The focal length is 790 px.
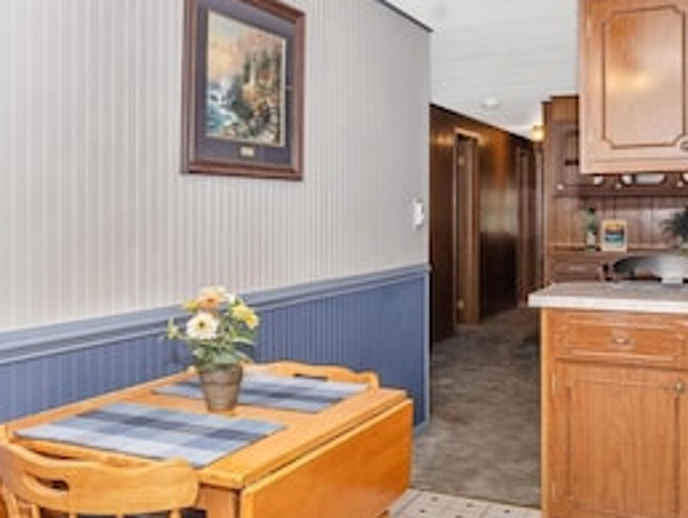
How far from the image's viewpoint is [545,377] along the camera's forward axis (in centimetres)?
305

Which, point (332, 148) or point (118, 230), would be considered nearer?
point (118, 230)

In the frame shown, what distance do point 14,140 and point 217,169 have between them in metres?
0.88

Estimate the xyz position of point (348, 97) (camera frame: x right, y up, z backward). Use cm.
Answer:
(1, 76, -369)

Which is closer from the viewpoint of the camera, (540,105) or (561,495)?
(561,495)

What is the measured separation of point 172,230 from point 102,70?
22.2 inches

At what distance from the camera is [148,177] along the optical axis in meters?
2.39

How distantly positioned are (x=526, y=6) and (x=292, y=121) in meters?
1.64

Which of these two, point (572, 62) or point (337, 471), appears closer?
point (337, 471)

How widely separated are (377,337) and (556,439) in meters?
1.20

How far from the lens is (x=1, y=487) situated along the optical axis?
1.61m

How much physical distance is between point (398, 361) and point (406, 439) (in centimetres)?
228

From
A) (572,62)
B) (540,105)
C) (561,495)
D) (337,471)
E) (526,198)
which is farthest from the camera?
(526,198)

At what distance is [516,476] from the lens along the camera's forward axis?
3.82m

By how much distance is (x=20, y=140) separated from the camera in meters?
1.93

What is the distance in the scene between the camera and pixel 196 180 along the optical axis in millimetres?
2634

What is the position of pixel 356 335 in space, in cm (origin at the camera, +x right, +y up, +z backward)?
(5, -35, -379)

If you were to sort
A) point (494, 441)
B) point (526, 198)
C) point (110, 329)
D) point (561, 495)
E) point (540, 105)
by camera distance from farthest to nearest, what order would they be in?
point (526, 198), point (540, 105), point (494, 441), point (561, 495), point (110, 329)

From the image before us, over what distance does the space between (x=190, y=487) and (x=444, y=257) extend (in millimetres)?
6263

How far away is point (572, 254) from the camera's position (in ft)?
21.2

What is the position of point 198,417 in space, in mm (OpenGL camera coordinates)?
(-335, -358, -1801)

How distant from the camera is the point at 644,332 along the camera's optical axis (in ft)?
9.37

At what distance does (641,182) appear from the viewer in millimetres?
5317
